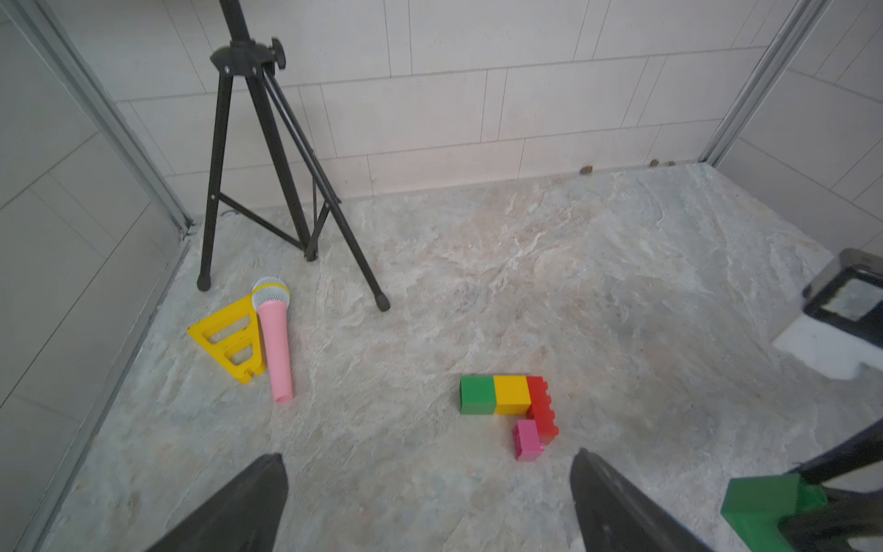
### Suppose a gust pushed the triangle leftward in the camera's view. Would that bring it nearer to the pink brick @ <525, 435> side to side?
No

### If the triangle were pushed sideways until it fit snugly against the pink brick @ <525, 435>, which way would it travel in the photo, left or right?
Right

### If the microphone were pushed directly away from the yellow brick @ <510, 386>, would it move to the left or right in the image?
Left

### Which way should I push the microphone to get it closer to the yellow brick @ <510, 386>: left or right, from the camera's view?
Right

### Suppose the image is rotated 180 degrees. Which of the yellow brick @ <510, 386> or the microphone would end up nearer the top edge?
The yellow brick

